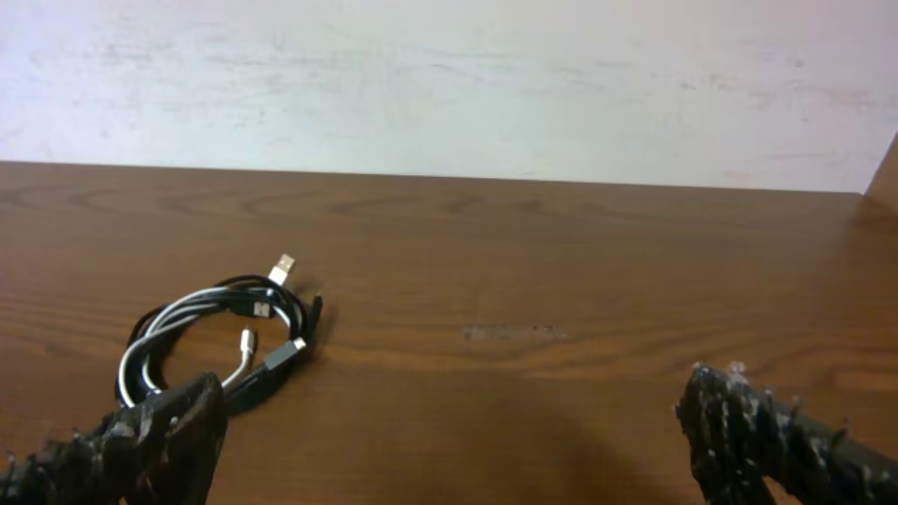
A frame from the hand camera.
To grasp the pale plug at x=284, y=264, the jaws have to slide left.
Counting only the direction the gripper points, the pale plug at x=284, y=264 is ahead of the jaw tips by 10.6 inches.
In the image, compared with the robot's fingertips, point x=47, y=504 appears lower.
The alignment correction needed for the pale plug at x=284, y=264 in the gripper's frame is 5.4 inches to the left and 3.8 inches down.
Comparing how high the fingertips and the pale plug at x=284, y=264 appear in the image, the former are lower.
